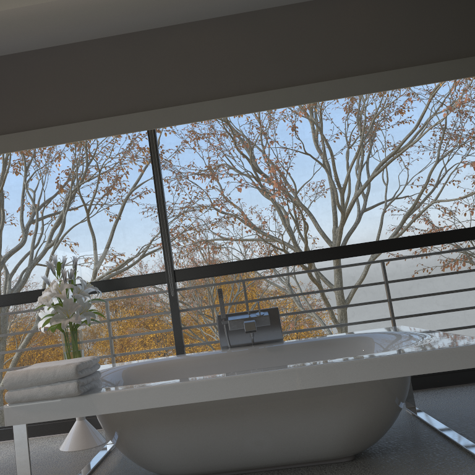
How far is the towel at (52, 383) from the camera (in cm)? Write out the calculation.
Edge pixels: (3, 386), (100, 373)
Physical span ≈ 41.5 cm
Span in the image = sqrt((100 - 3)^2 + (386 - 373)^2) = 98 px
Focal length ≈ 550 px
Distance = focal length * physical span / span in the image = 550 * 41.5 / 98 = 232.9 cm
